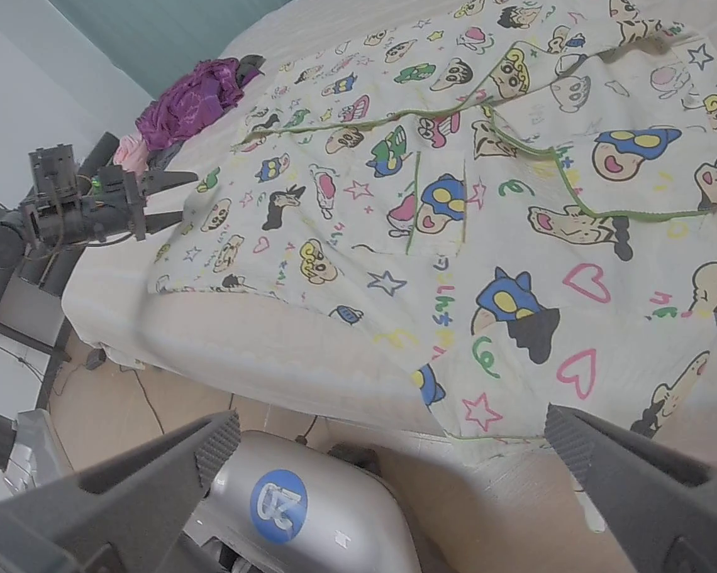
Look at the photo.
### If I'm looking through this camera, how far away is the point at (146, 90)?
81.6 inches

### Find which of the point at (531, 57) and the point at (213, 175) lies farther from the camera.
the point at (213, 175)

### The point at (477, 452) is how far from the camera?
7.6 inches

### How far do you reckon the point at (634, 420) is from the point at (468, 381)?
3.5 inches

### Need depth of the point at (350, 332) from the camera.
8.9 inches

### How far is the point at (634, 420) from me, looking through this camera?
4.6 inches

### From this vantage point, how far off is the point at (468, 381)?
6.9 inches

